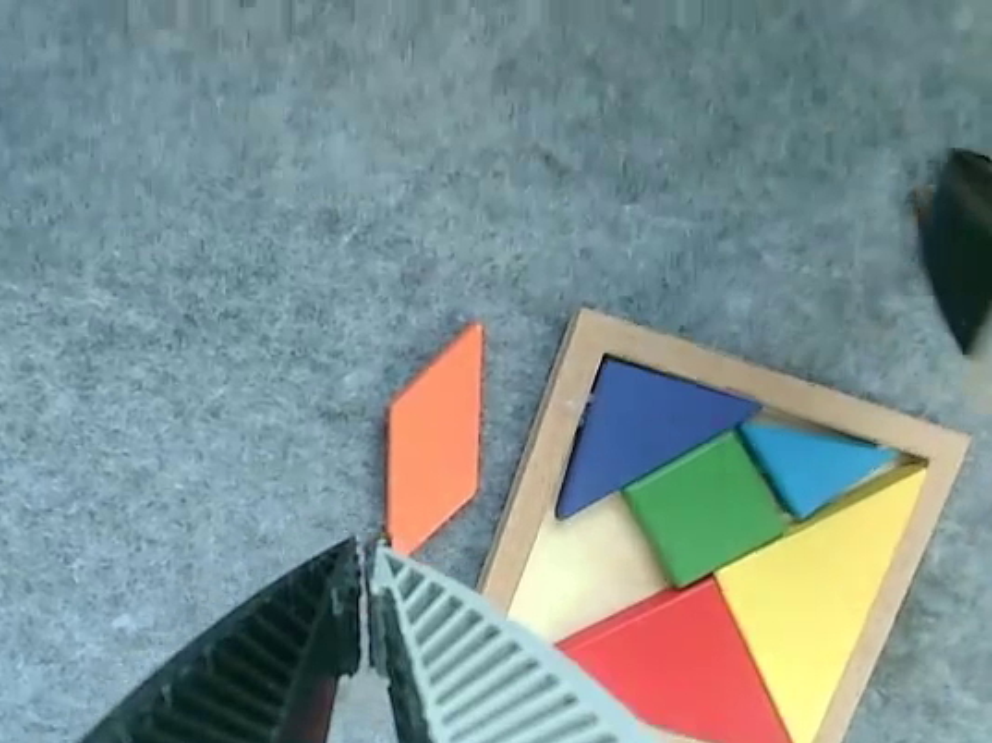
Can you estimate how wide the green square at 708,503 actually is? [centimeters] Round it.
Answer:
4 cm
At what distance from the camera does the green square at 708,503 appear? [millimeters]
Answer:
240 mm
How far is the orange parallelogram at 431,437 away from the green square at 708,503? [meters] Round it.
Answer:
0.08 m
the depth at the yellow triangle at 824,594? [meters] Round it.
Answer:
0.25 m
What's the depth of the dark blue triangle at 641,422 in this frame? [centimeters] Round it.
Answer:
24 cm
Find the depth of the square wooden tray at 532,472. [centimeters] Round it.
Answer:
24 cm
